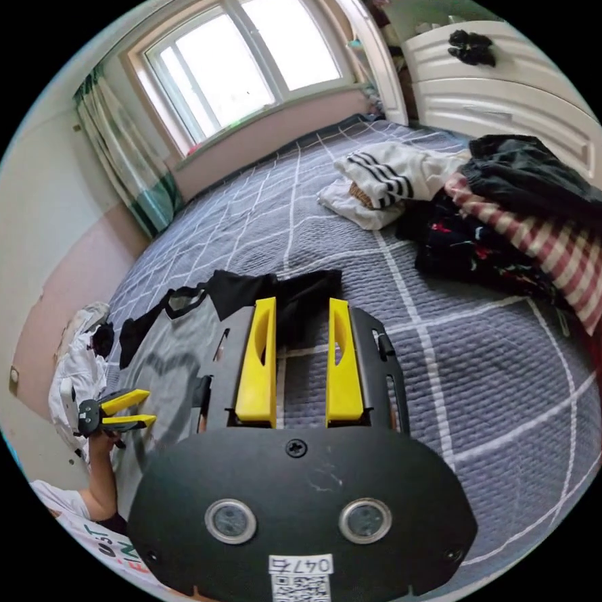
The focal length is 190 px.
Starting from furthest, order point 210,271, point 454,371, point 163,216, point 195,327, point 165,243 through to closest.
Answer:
1. point 163,216
2. point 165,243
3. point 210,271
4. point 195,327
5. point 454,371

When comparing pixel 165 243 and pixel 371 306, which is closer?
pixel 371 306

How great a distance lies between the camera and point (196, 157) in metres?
1.30

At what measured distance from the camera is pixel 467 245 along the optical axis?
0.634ft

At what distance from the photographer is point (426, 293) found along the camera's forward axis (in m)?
0.24

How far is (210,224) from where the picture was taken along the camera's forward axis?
856 mm

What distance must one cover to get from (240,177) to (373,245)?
1.52 m

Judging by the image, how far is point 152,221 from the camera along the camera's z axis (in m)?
1.43

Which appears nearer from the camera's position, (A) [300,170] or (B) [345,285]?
(B) [345,285]

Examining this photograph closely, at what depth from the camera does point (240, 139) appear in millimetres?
1237

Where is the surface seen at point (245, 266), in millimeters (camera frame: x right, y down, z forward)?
(-139, -86, 463)

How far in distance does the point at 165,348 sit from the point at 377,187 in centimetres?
59.2

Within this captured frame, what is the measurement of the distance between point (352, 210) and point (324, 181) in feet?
1.07

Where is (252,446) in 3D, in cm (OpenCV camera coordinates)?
(-1.5, 4.2, 4.5)

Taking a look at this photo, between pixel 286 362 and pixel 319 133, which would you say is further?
pixel 319 133

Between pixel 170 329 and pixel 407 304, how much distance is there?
1.813ft

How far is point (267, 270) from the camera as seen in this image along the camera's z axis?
0.41 m

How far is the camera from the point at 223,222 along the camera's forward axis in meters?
0.78

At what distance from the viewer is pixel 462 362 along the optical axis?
0.534ft

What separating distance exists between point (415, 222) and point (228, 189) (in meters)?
1.38

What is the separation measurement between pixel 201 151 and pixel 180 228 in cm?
83.8

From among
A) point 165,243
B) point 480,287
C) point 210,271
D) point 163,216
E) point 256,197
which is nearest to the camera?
point 480,287

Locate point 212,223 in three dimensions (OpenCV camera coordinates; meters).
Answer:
(-0.441, -0.382, 0.843)
